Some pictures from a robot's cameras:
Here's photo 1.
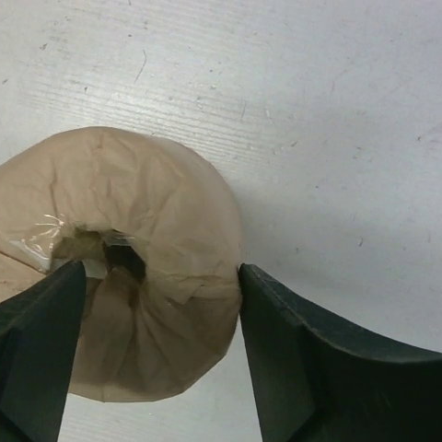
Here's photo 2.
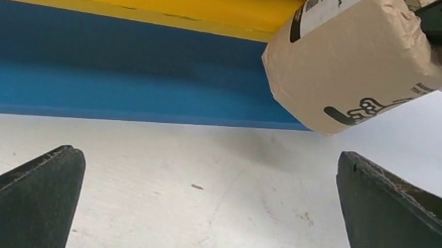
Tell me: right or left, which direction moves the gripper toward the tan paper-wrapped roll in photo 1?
left
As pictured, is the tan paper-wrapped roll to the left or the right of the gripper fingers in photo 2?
right
